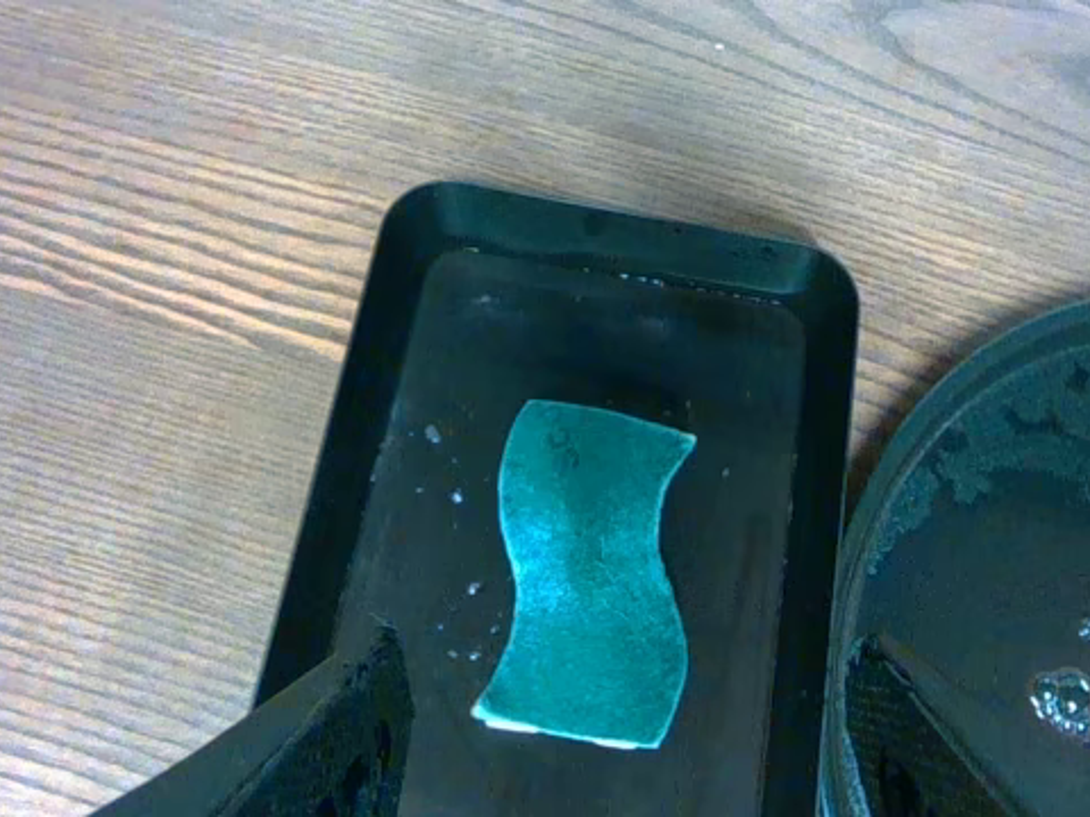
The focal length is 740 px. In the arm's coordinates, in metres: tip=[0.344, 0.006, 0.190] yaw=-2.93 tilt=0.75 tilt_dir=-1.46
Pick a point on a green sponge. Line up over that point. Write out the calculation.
Green sponge: at (587, 684)
Going straight down, the gripper lands at: (580, 643)
Gap right in the image ≈ 0.002 m
Gap up in the image ≈ -0.014 m
Image right, in the arm's axes = (cos(yaw), sin(yaw)) = (cos(-2.93), sin(-2.93)) = (-0.978, -0.210)
Image up, in the arm's axes = (-sin(yaw), cos(yaw)) = (0.210, -0.978)
Move = gap right × image right + gap up × image up = 0.002 × (-0.978, -0.210) + (-0.014) × (0.210, -0.978) = (-0.005, 0.013) m
New position = tip + move = (0.344, 0.006) + (-0.005, 0.013) = (0.339, 0.019) m
Length of the move = √((-0.005)² + 0.013²) = 0.014 m
Already lined up (within 0.02 m)? 0.014 < 0.02, so yes
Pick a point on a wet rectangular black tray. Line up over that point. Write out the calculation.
Wet rectangular black tray: at (677, 325)
Going straight down, the gripper lands at: (580, 643)
Gap right in the image ≈ 0.038 m
Gap up in the image ≈ 0.131 m
Image right, in the arm's axes = (cos(yaw), sin(yaw)) = (cos(-2.93), sin(-2.93)) = (-0.978, -0.210)
Image up, in the arm's axes = (-sin(yaw), cos(yaw)) = (0.210, -0.978)
Move = gap right × image right + gap up × image up = 0.038 × (-0.978, -0.210) + 0.131 × (0.210, -0.978) = (-0.010, -0.136) m
New position = tip + move = (0.344, 0.006) + (-0.010, -0.136) = (0.334, -0.130) m
Length of the move = √((-0.010)² + (-0.136)²) = 0.136 m
Already lined up (within 0.02 m)? 0.136 ≥ 0.02, so no
